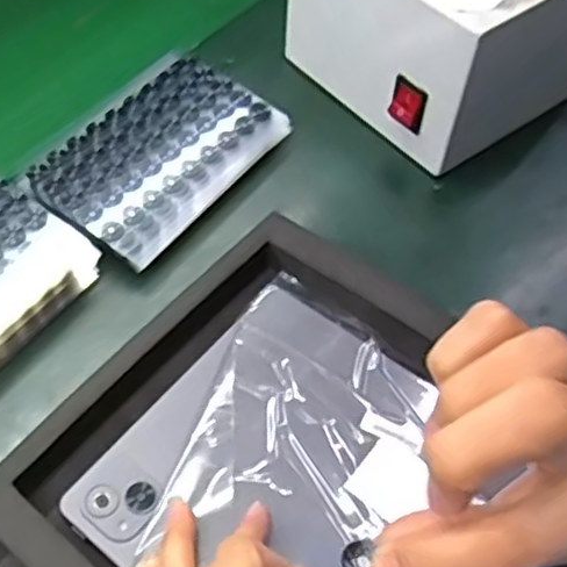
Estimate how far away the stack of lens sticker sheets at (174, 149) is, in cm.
47.1
